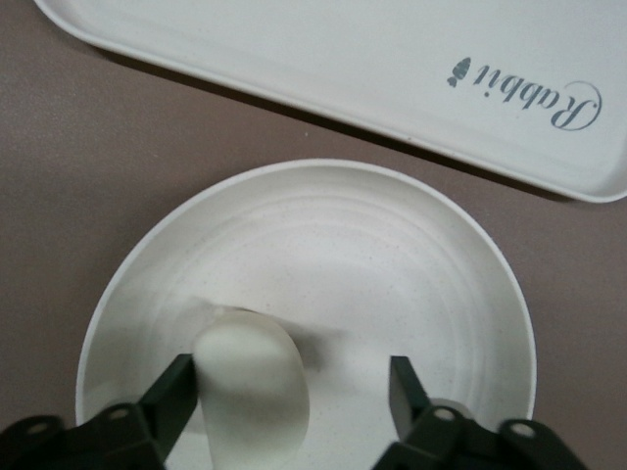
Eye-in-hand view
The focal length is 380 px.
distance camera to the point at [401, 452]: 8.7 centimetres
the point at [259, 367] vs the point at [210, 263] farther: The point at [210, 263]
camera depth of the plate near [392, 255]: 17.8 centimetres
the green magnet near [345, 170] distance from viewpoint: Not found
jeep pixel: Not visible
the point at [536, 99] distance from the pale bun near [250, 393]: 19.2 centimetres
